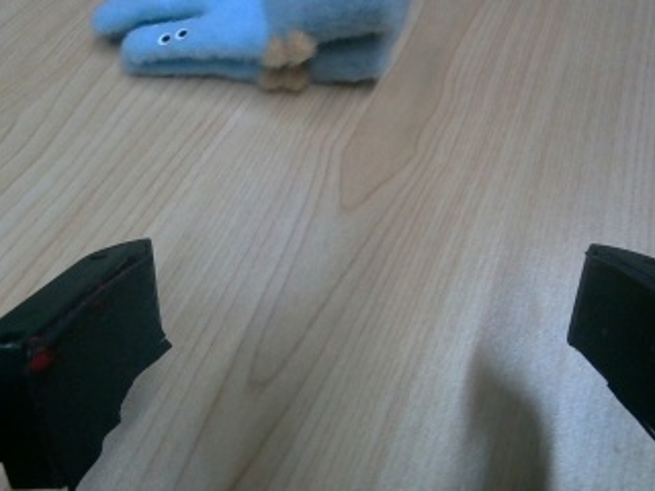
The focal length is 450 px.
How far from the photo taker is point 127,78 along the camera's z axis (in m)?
0.176

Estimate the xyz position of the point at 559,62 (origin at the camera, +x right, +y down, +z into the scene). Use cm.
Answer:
(9.1, -7.2, 17.4)

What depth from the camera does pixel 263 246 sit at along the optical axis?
132 mm

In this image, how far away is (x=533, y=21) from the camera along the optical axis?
0.619 ft

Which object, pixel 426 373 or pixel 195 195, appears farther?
pixel 195 195

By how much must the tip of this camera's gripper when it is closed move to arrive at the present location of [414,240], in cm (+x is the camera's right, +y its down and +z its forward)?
(1.7, -0.9, 1.9)

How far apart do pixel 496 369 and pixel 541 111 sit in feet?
0.325

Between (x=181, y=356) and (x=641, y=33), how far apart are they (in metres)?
0.215

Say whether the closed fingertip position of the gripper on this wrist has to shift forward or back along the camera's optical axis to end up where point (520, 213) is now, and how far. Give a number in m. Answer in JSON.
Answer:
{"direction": "forward", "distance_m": 0.023}

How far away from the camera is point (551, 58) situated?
0.576 ft

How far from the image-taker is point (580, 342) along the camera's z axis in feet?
0.293

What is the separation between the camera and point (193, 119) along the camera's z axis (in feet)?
0.532

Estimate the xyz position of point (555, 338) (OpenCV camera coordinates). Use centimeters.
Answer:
(6.0, 2.4, 11.6)

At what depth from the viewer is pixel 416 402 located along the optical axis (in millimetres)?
108

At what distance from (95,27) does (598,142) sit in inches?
7.81

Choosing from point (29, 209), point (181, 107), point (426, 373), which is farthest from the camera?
point (181, 107)

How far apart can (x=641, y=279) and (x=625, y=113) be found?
0.373ft

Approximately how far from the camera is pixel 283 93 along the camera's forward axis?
0.169m

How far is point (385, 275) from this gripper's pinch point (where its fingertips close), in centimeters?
1.5

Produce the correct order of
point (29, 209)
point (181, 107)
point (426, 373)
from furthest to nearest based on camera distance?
1. point (181, 107)
2. point (29, 209)
3. point (426, 373)

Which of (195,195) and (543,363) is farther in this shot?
(195,195)

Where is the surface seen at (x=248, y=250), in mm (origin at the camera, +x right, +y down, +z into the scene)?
(-23, 2, 132)

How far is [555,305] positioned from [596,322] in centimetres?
3.8

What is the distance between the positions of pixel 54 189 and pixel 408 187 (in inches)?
4.61

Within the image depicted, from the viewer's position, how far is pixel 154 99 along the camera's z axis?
0.553ft

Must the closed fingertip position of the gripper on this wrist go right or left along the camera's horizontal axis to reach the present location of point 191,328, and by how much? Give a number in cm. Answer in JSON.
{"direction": "left", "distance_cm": 4.5}

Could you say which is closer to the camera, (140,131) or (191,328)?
(191,328)
